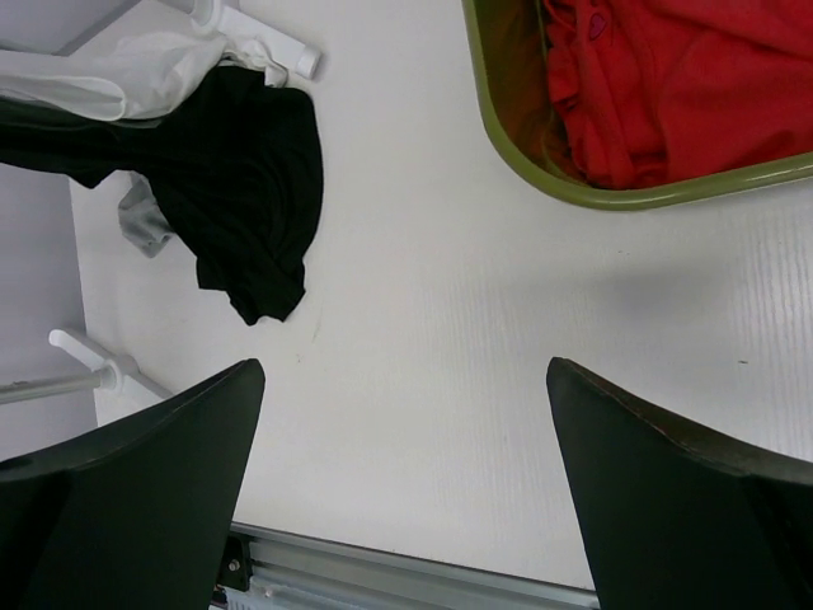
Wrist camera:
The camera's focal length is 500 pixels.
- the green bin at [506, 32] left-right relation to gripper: Right
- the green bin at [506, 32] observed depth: 27.6 centimetres
